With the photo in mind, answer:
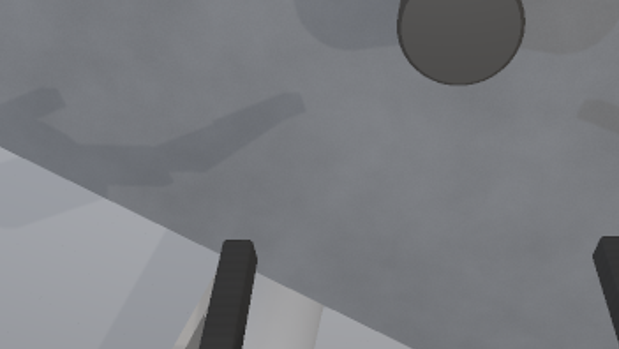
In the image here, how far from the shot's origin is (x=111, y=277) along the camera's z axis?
1.238 metres

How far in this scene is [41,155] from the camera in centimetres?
27.4

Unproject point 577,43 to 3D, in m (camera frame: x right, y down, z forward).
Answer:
(0.098, -0.048, 0.198)

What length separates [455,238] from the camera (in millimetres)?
259

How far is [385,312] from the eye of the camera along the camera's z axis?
0.964ft

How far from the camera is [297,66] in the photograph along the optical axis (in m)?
0.226

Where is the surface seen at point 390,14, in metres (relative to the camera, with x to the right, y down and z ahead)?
(0.030, -0.058, 0.207)

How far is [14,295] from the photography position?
4.323ft

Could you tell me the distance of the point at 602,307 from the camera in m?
0.267

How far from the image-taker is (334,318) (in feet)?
3.933

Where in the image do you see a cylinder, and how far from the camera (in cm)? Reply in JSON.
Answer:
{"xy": [459, 11], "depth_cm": 15.9}
